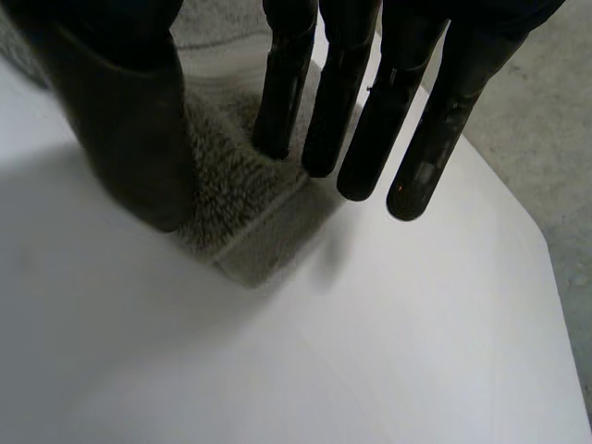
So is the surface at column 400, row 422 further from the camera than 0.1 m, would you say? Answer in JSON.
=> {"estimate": true}
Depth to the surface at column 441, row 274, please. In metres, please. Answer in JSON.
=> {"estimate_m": 0.246}
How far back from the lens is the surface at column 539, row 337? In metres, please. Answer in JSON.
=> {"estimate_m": 0.317}
